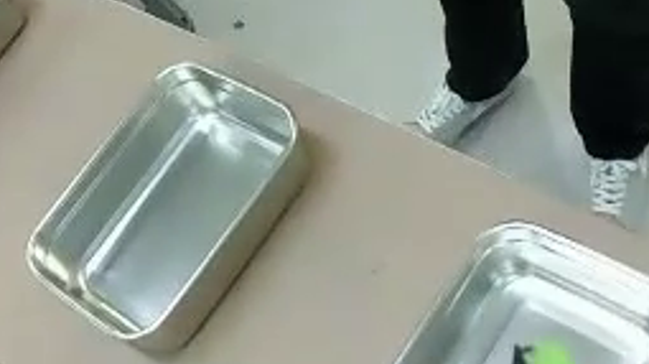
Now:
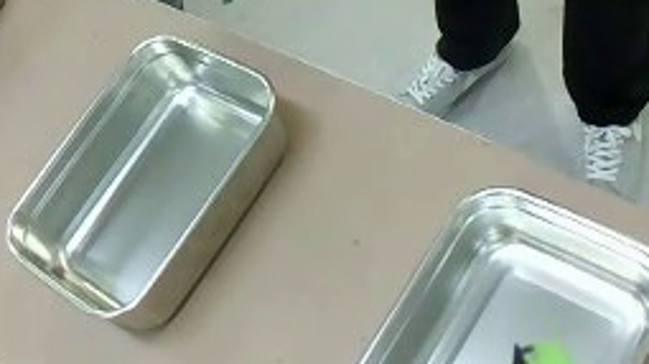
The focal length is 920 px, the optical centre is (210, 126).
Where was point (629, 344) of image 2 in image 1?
out of view
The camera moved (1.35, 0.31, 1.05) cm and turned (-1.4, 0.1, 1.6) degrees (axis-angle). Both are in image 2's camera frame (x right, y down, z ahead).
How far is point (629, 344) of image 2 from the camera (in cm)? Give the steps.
Same point in image 1: out of view, so can't triangulate
Depth ≈ 44.9 cm
